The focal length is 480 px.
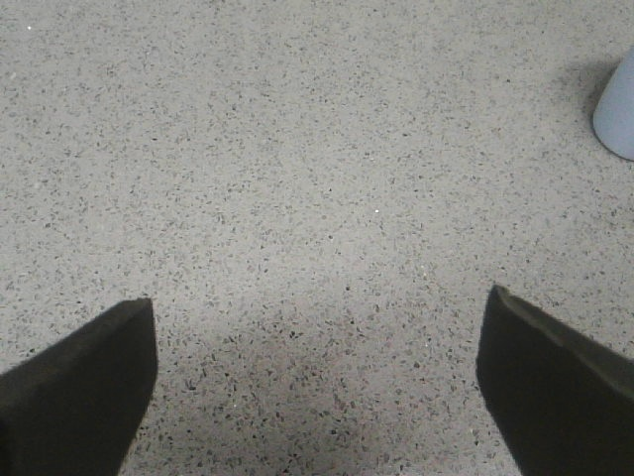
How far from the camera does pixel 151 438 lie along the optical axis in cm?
23.4

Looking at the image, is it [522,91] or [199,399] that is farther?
[522,91]

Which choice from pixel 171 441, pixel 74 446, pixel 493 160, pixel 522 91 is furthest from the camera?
pixel 522 91

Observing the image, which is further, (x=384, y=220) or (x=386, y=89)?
(x=386, y=89)

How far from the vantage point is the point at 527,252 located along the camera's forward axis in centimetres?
29.7

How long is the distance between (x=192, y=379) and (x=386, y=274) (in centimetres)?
12.0

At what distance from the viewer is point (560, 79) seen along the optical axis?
0.365 meters

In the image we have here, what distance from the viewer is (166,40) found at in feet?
1.147

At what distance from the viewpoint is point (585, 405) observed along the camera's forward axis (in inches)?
2.91

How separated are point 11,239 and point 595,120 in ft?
1.240

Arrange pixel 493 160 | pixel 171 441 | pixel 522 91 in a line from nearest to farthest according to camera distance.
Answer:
pixel 171 441, pixel 493 160, pixel 522 91

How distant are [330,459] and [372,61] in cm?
26.2

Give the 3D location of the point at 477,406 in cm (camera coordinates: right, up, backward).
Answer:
(8.3, -9.9, -25.4)

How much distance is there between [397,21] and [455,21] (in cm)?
4.6

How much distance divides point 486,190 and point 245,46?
0.198 metres

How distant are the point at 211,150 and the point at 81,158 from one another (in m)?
0.078

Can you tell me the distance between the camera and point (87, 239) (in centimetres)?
27.7

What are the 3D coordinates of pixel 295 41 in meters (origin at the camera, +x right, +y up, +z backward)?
(-0.016, 0.129, -0.360)

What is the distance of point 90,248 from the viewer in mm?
275

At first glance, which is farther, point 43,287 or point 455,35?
point 455,35

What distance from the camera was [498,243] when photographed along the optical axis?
0.978 ft

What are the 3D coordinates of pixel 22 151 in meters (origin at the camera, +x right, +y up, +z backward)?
(-0.181, 0.040, -0.299)

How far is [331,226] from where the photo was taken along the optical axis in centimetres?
29.4
